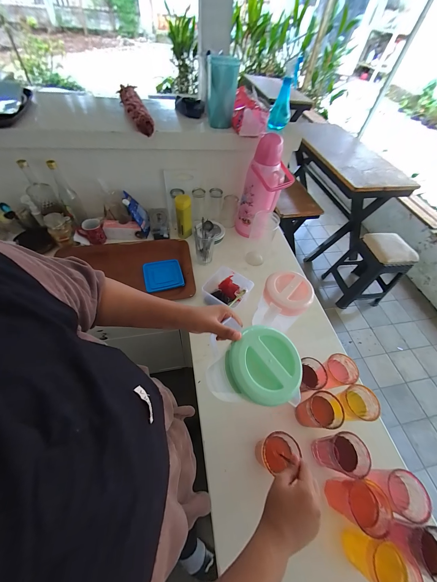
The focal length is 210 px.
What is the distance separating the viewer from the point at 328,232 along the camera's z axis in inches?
90.31

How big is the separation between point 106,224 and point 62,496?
3.045 ft

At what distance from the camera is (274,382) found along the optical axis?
1.100 feet

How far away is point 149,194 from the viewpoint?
0.912 metres

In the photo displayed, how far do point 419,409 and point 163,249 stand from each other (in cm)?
173.8

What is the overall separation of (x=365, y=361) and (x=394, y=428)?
0.394 meters

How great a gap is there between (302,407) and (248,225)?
2.368 feet

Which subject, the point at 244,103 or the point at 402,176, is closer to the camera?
the point at 244,103

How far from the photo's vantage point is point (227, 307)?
411 mm

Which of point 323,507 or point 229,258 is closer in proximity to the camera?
point 323,507

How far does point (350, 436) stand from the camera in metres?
0.476

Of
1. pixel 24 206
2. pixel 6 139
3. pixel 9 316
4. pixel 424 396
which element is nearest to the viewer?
pixel 9 316

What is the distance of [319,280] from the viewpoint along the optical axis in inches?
78.69

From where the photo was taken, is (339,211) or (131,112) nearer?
(131,112)

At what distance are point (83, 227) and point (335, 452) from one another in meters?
1.079

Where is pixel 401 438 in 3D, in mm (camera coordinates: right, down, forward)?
(1024, 830, 1202)

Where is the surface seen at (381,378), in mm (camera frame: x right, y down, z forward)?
(1068, 577, 1405)

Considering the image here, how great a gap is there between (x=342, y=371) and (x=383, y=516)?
0.275m

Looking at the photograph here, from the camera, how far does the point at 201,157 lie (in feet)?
2.700

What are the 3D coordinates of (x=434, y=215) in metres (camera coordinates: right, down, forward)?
(1.863, -0.649, 1.845)

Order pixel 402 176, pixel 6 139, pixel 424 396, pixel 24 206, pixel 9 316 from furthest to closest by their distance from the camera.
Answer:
pixel 402 176 → pixel 424 396 → pixel 24 206 → pixel 6 139 → pixel 9 316

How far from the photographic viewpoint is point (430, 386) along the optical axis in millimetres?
1373

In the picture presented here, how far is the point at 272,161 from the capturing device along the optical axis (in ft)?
2.485
